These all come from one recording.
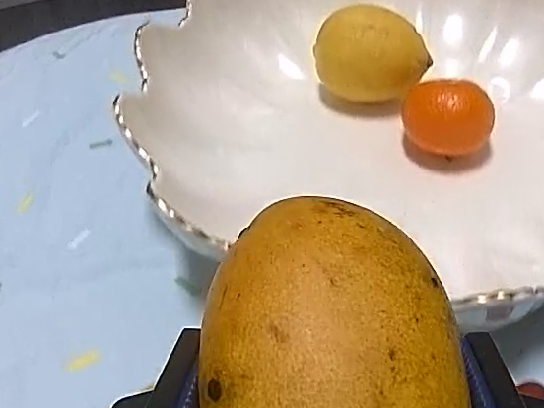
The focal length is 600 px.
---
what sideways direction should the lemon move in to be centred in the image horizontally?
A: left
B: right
A

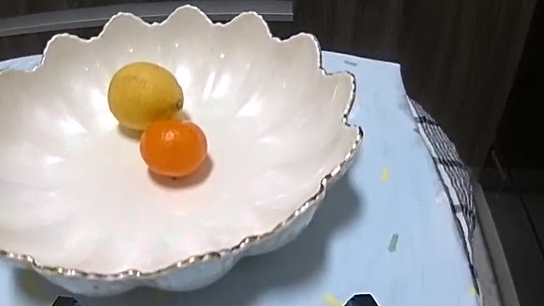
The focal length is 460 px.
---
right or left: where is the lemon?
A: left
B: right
A

